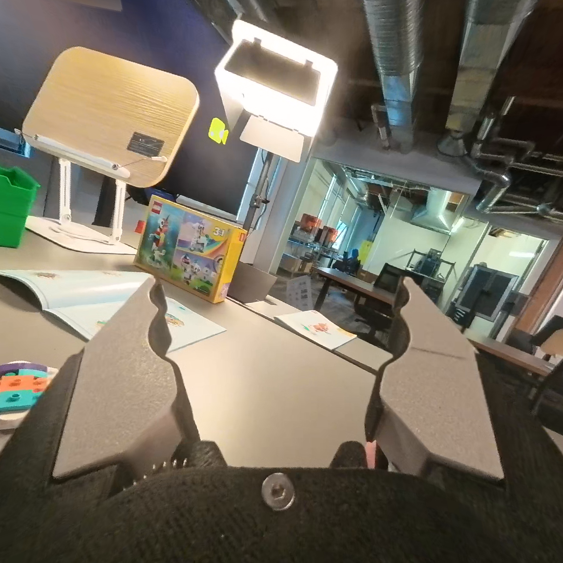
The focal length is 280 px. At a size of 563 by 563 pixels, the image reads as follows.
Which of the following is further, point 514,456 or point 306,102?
point 306,102

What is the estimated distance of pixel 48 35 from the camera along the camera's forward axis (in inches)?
45.91

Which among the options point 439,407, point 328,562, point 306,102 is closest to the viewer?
point 328,562

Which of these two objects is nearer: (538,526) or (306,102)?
(538,526)

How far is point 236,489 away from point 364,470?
0.02 meters

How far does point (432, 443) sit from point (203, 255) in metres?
0.48

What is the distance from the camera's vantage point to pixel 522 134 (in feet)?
12.81

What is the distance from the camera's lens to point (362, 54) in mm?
3496

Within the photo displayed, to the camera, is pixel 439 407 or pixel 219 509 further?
pixel 439 407

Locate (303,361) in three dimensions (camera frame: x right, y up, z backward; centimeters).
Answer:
(3.2, -11.9, -40.4)

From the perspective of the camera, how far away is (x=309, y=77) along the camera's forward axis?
0.55 meters

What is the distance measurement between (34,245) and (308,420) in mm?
525

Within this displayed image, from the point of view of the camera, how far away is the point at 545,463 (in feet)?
0.18

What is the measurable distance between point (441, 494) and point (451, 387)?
2.9 centimetres

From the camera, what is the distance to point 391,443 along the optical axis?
0.07 m

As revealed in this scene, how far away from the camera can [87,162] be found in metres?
0.56

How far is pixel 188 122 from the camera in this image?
22.35 inches

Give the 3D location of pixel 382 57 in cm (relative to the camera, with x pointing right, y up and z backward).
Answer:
(96.1, 210.9, -281.4)

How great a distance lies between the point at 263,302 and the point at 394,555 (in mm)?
601

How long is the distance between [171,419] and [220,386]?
0.737ft

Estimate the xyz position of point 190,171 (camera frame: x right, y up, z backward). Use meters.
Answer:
(-0.614, 0.728, -1.954)

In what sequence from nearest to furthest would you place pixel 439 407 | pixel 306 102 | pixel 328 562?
pixel 328 562, pixel 439 407, pixel 306 102

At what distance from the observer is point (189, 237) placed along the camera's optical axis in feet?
1.69
